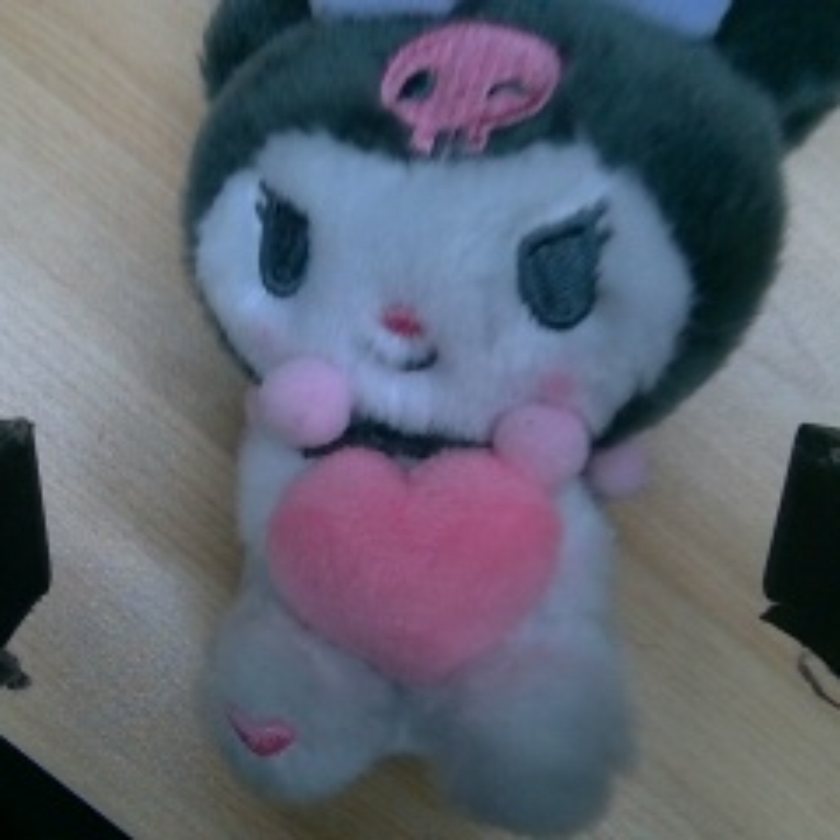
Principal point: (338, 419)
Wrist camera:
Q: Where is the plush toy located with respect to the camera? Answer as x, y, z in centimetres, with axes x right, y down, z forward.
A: (1.5, -2.2, 7.7)
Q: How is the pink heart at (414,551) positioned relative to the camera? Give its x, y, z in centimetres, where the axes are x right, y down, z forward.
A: (0.8, 1.4, 7.9)
